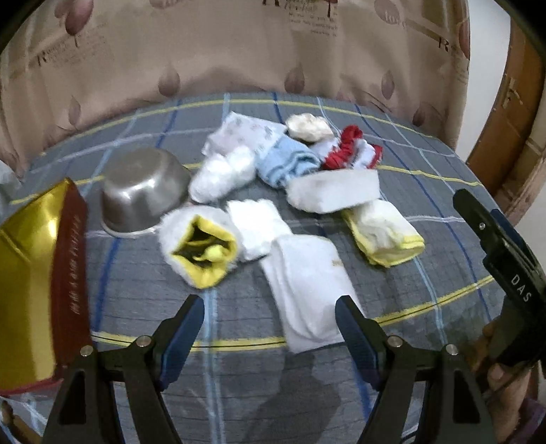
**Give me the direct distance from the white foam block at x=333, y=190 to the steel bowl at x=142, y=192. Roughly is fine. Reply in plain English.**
The direct distance between the white foam block at x=333, y=190 and the steel bowl at x=142, y=192 works out to 17 cm.

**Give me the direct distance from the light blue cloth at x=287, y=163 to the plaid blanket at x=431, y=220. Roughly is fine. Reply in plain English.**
The direct distance between the light blue cloth at x=287, y=163 and the plaid blanket at x=431, y=220 works out to 21 cm.

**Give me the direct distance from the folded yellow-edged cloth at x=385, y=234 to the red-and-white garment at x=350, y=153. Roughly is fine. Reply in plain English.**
The direct distance between the folded yellow-edged cloth at x=385, y=234 and the red-and-white garment at x=350, y=153 works out to 14 cm.

